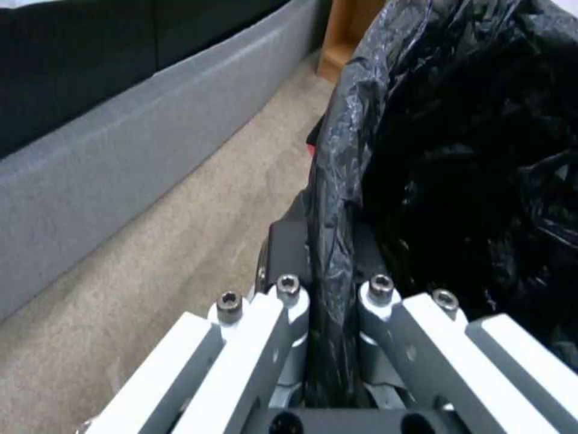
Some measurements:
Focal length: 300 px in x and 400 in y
I want to know how far point (55,140) is from point (28,183). In m, please. Leave out the unit.
0.050
I want to know how far point (32,330) is from point (20,206). In m, please. Leave out the unit.
0.151
I want to know how far point (85,309) is from point (457,31). In m, please. Leave out the unit.
0.534
What's the range from the camera to point (28,183)? In m, please. Leave out the unit.
0.353
If I'm looking through this camera, how far away is point (20,206)? In m, please. Leave out the unit.
0.355
How far away from the viewer does point (457,31) sit? In m, please. Leave out the unit.
0.150
